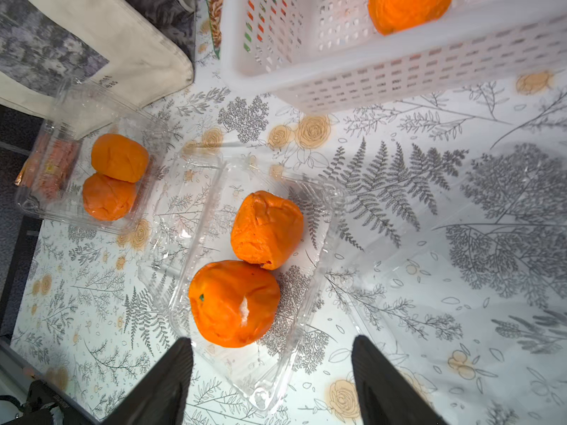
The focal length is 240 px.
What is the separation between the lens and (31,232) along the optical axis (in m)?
0.526

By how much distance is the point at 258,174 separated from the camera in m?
0.285

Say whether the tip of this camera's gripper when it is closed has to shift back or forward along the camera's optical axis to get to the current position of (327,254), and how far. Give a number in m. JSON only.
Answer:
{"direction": "forward", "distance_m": 0.139}

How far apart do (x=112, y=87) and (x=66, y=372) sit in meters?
0.446

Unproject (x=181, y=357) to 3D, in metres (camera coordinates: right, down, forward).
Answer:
(-0.036, 0.048, 0.082)

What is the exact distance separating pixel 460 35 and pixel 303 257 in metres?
0.184

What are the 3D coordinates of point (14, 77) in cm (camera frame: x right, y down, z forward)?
(-42.7, -19.9, 35.0)

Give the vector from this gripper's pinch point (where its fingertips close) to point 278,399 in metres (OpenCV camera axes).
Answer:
(0.000, 0.114, 0.130)

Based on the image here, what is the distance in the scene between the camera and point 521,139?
0.193 m

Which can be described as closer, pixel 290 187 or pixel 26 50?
pixel 290 187

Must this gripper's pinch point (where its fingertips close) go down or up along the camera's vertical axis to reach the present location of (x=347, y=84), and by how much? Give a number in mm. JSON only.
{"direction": "up", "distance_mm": 145}

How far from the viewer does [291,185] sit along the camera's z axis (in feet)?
0.867

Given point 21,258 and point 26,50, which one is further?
point 21,258

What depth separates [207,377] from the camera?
0.848ft

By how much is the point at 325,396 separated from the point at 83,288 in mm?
418

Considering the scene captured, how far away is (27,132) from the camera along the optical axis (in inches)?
20.46

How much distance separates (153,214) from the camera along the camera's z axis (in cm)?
34.7

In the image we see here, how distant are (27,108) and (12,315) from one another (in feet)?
1.383

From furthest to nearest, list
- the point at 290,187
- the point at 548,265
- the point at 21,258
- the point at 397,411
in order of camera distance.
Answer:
the point at 21,258
the point at 290,187
the point at 548,265
the point at 397,411

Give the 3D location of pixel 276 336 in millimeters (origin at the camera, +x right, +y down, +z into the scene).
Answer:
(-8, 115, 237)

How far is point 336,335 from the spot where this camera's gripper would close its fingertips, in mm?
142

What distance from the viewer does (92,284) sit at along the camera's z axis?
14.84 inches

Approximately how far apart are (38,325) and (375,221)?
2.016 ft

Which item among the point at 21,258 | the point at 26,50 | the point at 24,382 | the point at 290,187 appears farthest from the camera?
the point at 21,258

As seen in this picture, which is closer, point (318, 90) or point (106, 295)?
point (318, 90)

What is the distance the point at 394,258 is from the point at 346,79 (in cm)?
14.1

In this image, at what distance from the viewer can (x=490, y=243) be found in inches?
7.40
